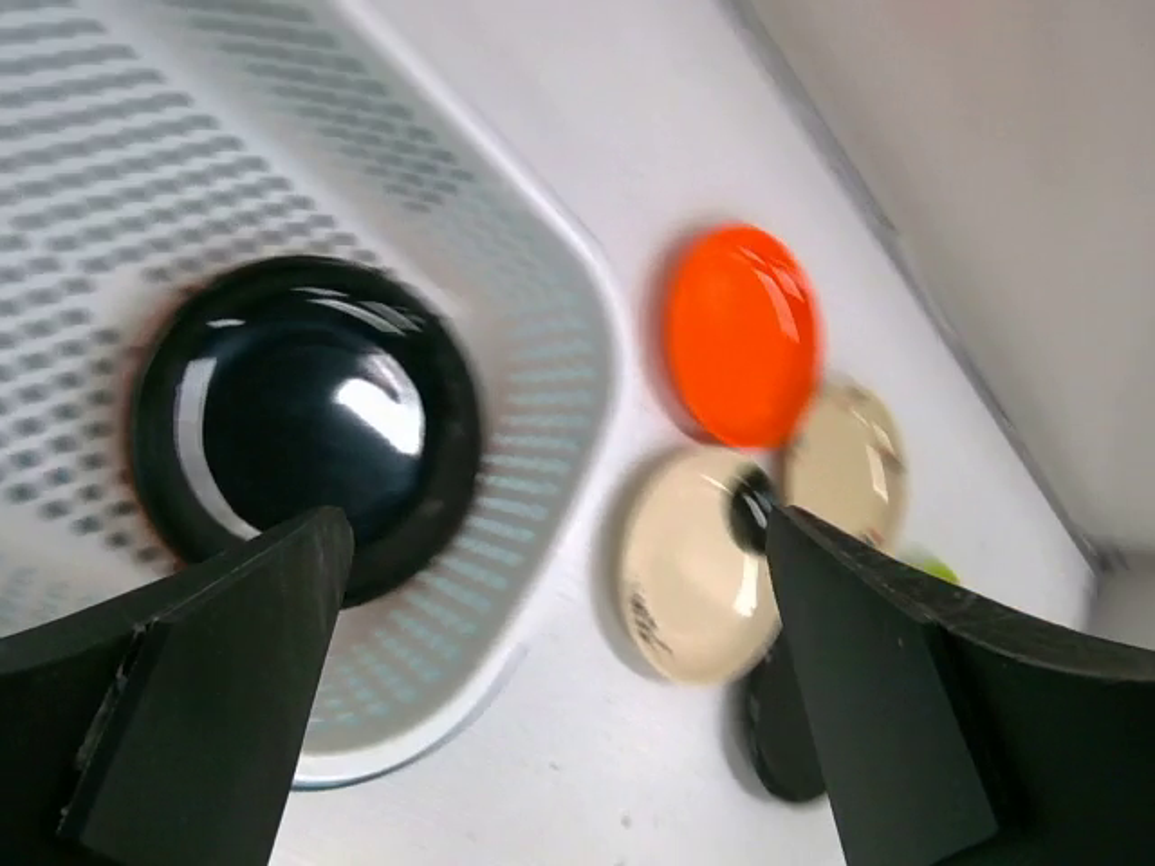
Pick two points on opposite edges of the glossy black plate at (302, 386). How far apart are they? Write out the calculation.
Physical size ≈ 14.5 cm
Edge pixels: (137, 375), (476, 469)
Size in the image = √((476 − 137)² + (469 − 375)²) = 352 px
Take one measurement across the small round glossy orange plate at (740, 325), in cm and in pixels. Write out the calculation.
Physical size ≈ 14.7 cm
Edge pixels: (741, 226), (741, 446)
Size in the image = 446 − 226 = 220 px
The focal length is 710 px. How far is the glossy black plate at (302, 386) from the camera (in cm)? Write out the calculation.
Distance from the camera = focal length × physical size ÷ size in the image = 710 × 14.5 ÷ 352 = 29.2 cm
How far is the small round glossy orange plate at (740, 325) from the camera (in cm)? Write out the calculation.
Distance from the camera = focal length × physical size ÷ size in the image = 710 × 14.7 ÷ 220 = 47.4 cm
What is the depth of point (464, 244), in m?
0.320
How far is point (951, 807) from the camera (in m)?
0.077
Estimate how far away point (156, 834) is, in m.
0.084
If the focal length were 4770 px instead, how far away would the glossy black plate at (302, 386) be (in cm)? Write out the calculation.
Distance from the camera = focal length × physical size ÷ size in the image = 4770 × 14.5 ÷ 352 = 196.5 cm
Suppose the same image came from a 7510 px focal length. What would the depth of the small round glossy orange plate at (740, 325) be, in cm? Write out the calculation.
Distance from the camera = focal length × physical size ÷ size in the image = 7510 × 14.7 ÷ 220 = 501.8 cm
